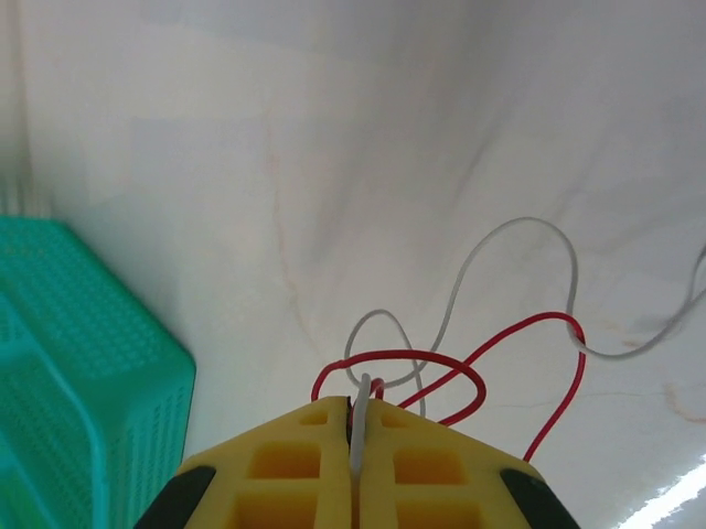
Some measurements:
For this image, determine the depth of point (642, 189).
Approx. 159 mm.
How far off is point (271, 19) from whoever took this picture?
Approx. 244 mm.
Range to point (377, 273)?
Approx. 242 mm.
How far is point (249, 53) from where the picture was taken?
Approx. 260 mm.
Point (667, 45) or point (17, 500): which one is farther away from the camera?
Point (17, 500).
